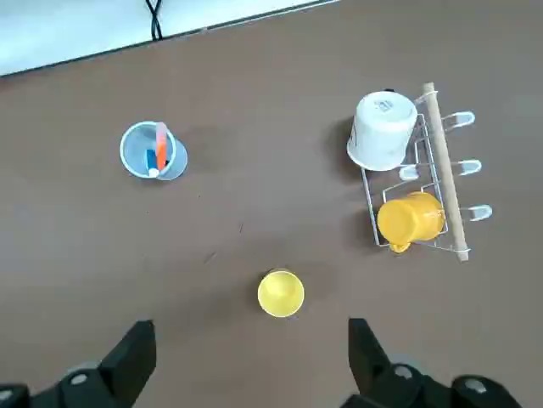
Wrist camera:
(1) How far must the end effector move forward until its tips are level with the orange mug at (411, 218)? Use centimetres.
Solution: It's 30.5 centimetres.
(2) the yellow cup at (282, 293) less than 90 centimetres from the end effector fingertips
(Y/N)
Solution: Y
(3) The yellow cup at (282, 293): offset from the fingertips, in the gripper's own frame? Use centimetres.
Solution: It's 2.4 centimetres to the right, 14.9 centimetres down and 41.0 centimetres forward in the gripper's frame.
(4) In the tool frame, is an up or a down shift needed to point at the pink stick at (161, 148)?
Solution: In the gripper's frame, pointing straight at the pink stick at (161, 148) requires the gripper to move up.
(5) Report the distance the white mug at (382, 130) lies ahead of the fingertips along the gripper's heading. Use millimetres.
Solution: The white mug at (382, 130) is 319 millimetres ahead.
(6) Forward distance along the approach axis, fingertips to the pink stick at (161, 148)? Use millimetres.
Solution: Still 389 millimetres.
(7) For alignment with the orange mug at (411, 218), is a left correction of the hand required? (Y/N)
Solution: N
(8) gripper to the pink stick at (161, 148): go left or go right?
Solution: Left!
